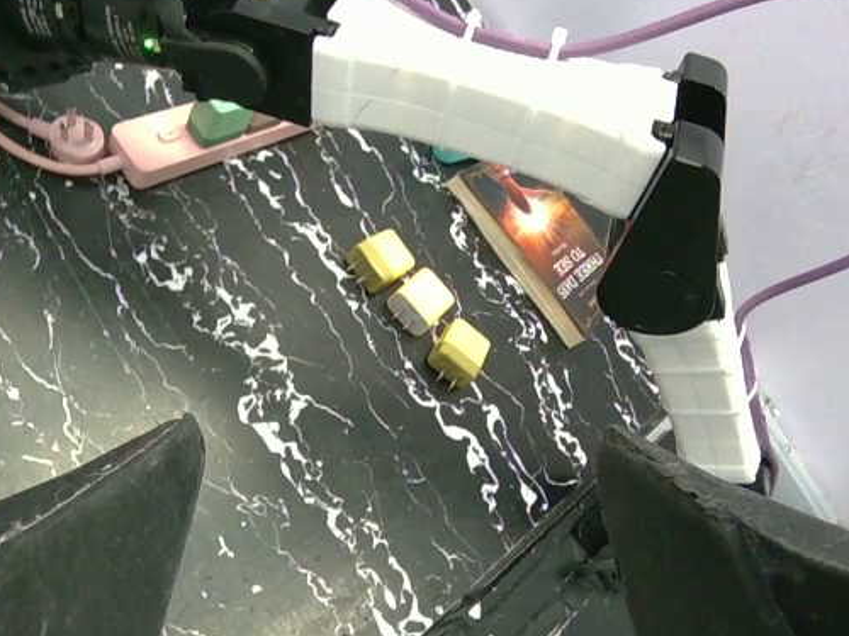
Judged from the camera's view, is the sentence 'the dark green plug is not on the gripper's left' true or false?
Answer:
false
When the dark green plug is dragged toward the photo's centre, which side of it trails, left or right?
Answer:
left
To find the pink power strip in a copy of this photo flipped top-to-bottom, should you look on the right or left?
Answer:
left
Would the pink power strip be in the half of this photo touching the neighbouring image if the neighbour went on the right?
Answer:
no
